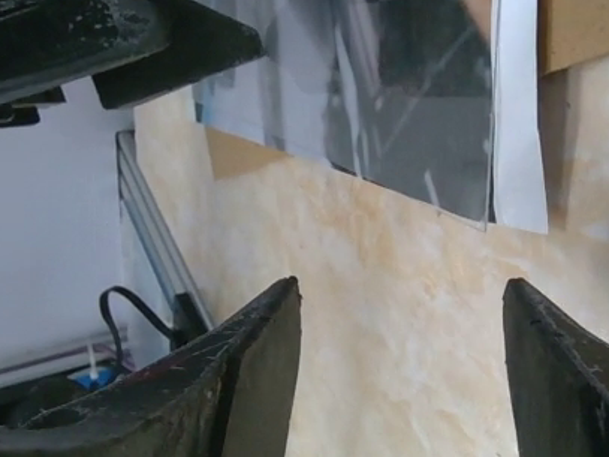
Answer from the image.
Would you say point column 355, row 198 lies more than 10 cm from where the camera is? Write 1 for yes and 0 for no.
1
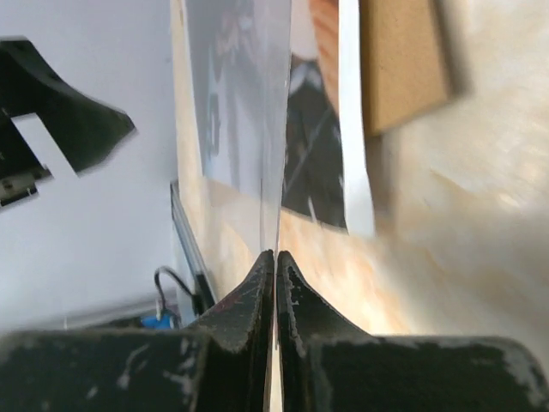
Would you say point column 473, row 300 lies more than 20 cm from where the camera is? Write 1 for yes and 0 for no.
0
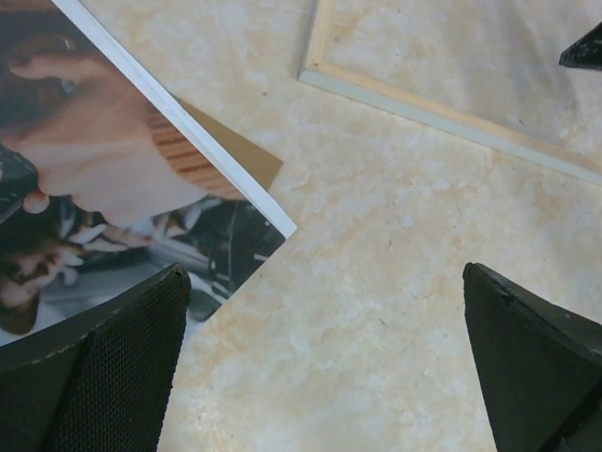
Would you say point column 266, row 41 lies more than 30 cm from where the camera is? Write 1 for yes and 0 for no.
1
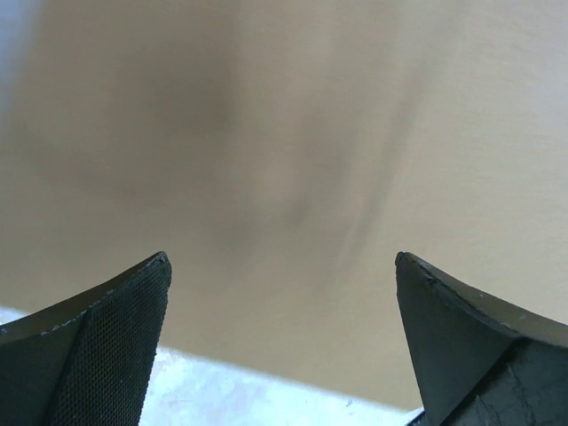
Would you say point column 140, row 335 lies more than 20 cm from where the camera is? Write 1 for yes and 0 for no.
0
